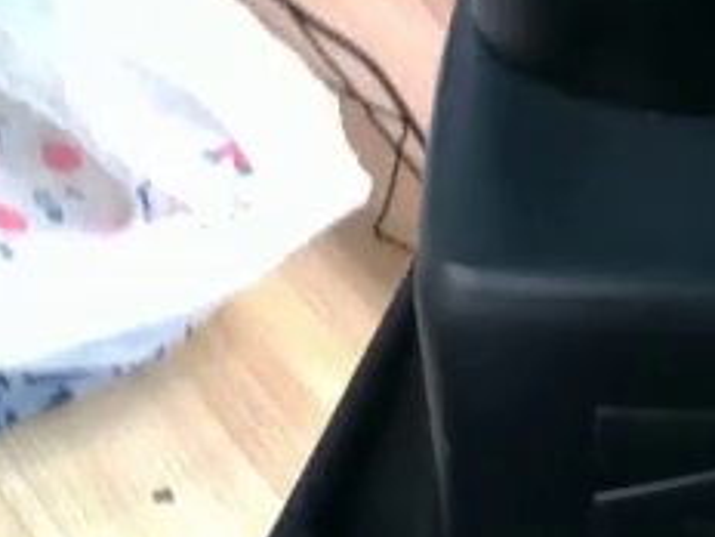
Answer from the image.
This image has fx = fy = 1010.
> Is the spot at column 232, row 470 nearer the camera than the spot at column 303, row 152, or is it the reverse?
spot at column 232, row 470
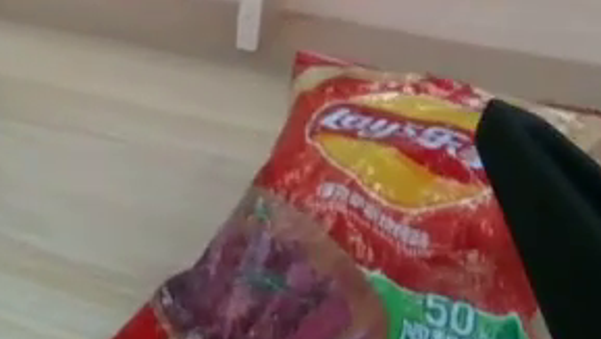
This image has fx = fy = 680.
> Is the spot at column 227, row 146 nearer the camera than the spot at column 184, row 225, or is it the reverse?
spot at column 184, row 225
